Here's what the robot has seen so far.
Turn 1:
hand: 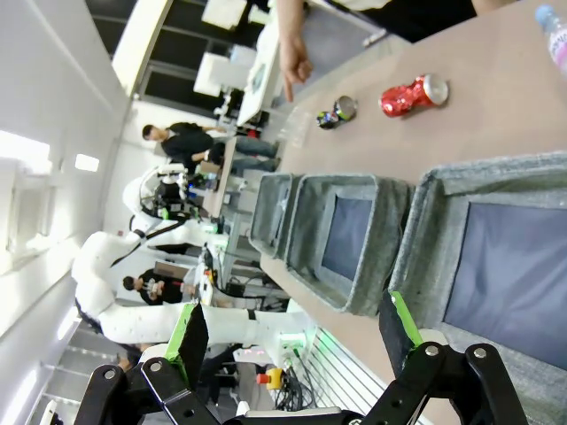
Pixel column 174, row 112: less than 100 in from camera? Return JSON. {"result": false}
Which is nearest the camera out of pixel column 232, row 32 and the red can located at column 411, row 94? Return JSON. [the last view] {"result": "red can located at column 411, row 94"}
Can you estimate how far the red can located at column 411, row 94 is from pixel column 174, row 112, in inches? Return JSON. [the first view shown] {"result_in": 233.6}
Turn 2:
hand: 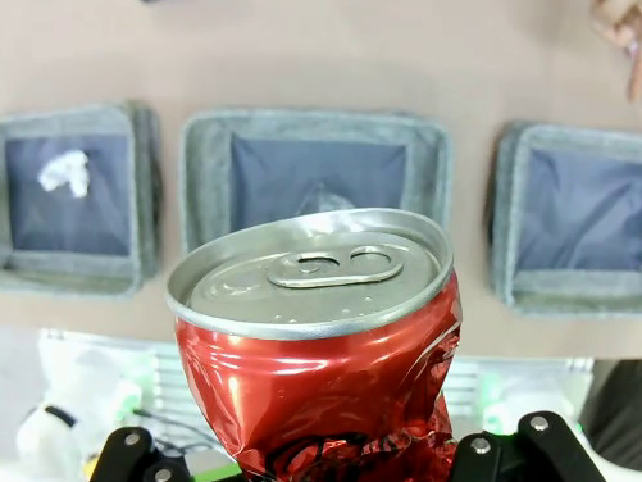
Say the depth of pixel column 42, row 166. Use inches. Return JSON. {"result_in": 21.9}
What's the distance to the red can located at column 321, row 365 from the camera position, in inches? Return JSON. {"result_in": 3.8}
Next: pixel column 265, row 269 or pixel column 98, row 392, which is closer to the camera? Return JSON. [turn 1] {"result": "pixel column 98, row 392"}
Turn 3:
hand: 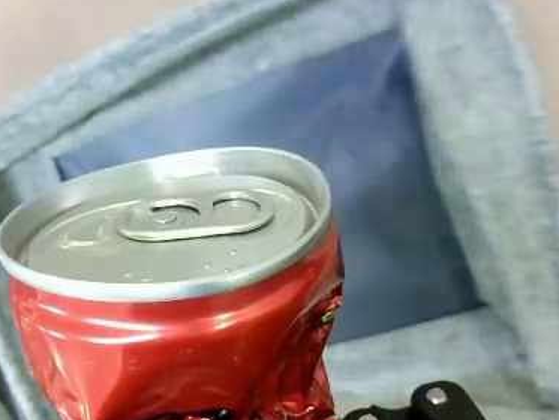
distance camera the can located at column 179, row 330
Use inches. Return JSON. {"result_in": 3.8}
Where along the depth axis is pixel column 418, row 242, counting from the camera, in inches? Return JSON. {"result_in": 11.3}
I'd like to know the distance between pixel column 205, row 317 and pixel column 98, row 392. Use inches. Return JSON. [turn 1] {"result_in": 32.4}
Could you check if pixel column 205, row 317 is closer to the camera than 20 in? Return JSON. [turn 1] {"result": false}
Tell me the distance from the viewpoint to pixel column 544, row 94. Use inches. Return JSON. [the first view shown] {"result_in": 10.7}
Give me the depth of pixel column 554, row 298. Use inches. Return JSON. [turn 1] {"result_in": 9.2}
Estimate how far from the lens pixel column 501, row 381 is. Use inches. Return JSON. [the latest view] {"result_in": 10.4}
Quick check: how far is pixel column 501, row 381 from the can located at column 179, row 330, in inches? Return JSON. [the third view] {"result_in": 8.9}
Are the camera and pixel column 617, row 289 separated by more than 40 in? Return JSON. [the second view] {"result": false}
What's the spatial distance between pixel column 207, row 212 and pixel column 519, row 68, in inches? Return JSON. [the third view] {"result_in": 5.2}
